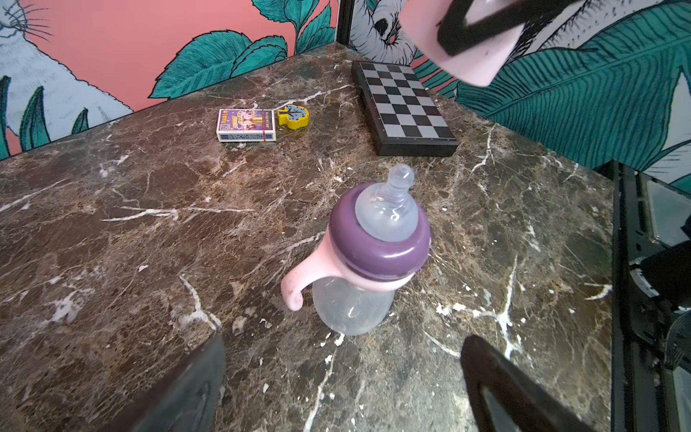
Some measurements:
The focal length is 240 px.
- Sideways adjustment for the yellow clock-shaped toy at pixel (293,116)? Tell me briefly.
- Probably 3.2 inches left.
- Measure how far the bottle at pixel (373,249) is from the gripper's fingertips. Tell me briefly.
- Distance is 2.1 inches.
- From the tips of the fingers, how far forward along the approach axis is the yellow clock-shaped toy at pixel (293,116)? Tell me briefly.
- Around 15.3 inches forward.
